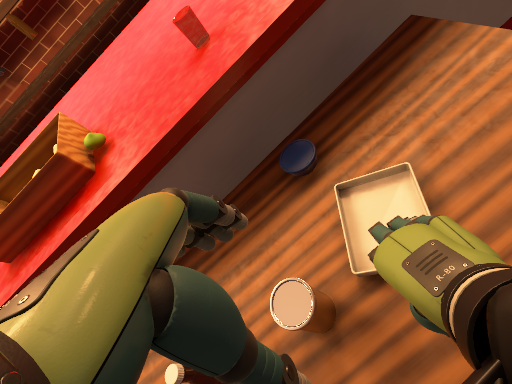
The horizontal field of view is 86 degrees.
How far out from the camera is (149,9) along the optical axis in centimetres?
148.9

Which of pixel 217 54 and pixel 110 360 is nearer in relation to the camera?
pixel 110 360

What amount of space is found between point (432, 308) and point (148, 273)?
19.2 cm

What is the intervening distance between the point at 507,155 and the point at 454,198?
12.5cm

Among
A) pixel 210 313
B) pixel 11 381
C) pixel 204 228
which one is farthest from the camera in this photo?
pixel 204 228

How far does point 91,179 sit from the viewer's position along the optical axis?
2.859 ft

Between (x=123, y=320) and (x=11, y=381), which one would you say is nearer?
(x=11, y=381)

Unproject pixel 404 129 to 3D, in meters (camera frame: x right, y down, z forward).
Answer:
(0.363, -0.153, 0.673)

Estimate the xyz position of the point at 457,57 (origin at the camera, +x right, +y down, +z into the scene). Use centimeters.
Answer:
(50.1, -33.5, 68.4)

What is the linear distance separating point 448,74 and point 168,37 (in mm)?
983

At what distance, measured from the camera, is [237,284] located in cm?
72.9

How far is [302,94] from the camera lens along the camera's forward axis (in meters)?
0.951

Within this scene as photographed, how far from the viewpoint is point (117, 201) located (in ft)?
2.438

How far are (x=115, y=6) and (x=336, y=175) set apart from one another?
2661 millimetres

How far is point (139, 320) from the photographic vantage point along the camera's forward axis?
78 millimetres

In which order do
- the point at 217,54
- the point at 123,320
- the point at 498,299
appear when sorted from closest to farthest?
1. the point at 123,320
2. the point at 498,299
3. the point at 217,54

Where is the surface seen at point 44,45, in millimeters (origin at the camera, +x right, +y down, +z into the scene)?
(-1760, -1219, 2288)

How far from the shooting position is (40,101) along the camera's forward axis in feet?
8.173

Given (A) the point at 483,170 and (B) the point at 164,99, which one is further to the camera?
(B) the point at 164,99

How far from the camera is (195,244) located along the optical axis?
217mm

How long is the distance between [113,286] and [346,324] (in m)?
0.574

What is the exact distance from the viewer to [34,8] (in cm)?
213.9

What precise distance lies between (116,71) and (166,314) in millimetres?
1476
